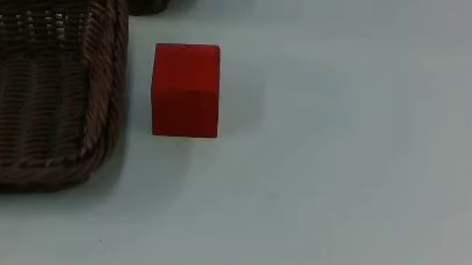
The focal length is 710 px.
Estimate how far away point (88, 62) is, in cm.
55.6
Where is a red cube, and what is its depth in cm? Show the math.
Position in the image: (186, 70)
Edges: (184, 135), (186, 44)
Size in the image = √((186 − 184)² + (135 − 44)²) = 91 px
True size ≈ 6.6 cm
Distance from the camera = focal length × true size / size in the image = 710 × 6.6 / 91 = 51.5 cm
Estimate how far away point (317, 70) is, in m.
0.569
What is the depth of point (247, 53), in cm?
58.5
